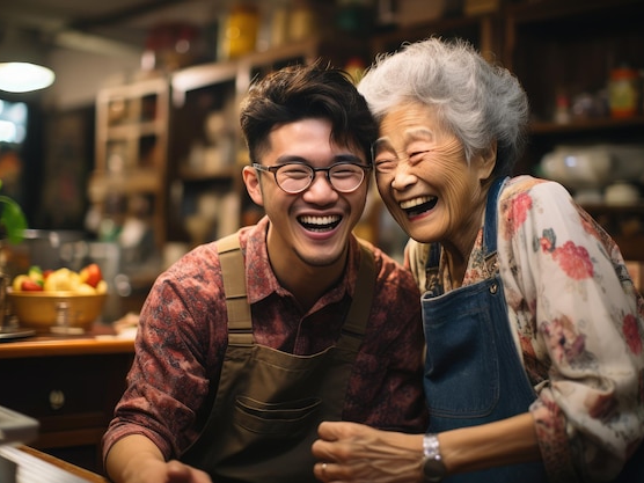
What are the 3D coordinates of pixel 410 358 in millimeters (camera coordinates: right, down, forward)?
(225, 297, 1829)

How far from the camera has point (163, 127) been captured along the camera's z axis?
5.68 meters

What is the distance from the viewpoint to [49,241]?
2.67 meters

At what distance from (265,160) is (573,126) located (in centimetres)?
206

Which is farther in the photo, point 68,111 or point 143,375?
point 68,111

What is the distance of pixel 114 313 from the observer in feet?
10.2

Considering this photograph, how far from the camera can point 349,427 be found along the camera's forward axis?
1.32 m

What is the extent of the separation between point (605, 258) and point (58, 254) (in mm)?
2031

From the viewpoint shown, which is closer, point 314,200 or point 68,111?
point 314,200

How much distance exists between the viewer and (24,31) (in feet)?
21.0

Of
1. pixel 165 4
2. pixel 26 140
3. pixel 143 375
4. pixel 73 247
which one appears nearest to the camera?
pixel 143 375

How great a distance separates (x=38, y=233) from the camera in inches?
106

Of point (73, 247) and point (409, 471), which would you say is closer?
point (409, 471)

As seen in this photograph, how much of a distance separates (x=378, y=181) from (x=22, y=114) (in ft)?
19.8

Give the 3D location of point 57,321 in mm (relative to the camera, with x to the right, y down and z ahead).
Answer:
(-812, 245, 2224)

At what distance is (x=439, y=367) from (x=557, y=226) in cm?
47

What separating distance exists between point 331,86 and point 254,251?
0.45m

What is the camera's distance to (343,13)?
4327 millimetres

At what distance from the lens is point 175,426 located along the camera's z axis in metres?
1.58

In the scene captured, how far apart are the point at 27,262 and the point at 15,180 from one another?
4.53 metres

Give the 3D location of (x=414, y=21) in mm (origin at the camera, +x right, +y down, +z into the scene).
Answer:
(496, -1186, 3875)

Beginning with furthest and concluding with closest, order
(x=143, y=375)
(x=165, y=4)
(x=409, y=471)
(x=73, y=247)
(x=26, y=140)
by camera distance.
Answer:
1. (x=26, y=140)
2. (x=165, y=4)
3. (x=73, y=247)
4. (x=143, y=375)
5. (x=409, y=471)

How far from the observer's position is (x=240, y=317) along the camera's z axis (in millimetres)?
1705
